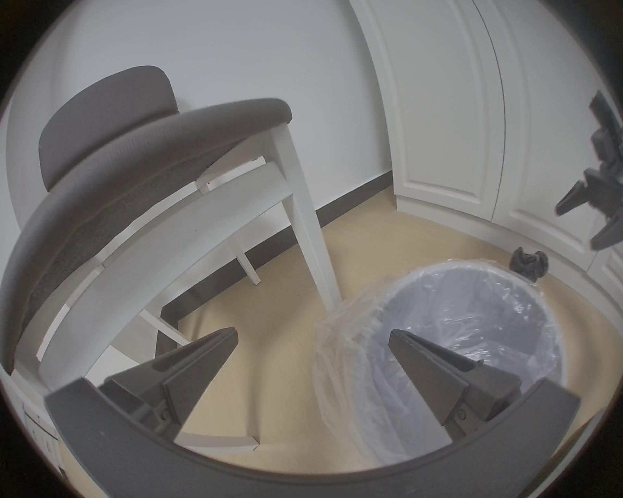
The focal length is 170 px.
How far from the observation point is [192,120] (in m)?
0.071

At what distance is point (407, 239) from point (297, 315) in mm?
465

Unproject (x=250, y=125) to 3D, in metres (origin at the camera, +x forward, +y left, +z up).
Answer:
(0.098, 0.043, 0.088)

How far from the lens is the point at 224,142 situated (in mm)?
91

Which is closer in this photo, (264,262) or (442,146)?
(442,146)

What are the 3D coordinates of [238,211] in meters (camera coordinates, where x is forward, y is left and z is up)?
(0.131, 0.060, 0.032)

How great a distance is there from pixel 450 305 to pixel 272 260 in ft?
2.050

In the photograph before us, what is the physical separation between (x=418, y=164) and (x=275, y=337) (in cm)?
73.3

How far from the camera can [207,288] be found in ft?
1.913

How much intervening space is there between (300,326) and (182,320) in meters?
0.516

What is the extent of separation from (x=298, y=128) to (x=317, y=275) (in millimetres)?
585

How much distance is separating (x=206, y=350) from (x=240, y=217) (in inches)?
4.04

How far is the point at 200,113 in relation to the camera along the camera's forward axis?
2.86 inches

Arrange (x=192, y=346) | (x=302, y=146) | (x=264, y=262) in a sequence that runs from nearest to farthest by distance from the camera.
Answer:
(x=192, y=346)
(x=302, y=146)
(x=264, y=262)

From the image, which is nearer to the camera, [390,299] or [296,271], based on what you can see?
[390,299]

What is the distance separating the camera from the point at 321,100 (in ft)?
1.777

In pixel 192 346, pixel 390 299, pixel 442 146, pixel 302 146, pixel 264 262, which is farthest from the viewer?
pixel 264 262

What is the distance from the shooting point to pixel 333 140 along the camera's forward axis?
0.652 meters

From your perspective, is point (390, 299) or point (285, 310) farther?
point (285, 310)

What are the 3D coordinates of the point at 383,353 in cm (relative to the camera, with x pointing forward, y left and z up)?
(15.4, -7.7, -11.1)

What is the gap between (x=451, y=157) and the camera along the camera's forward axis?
0.390 m

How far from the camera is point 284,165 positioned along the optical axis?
15.3 cm

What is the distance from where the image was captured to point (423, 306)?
0.597 feet
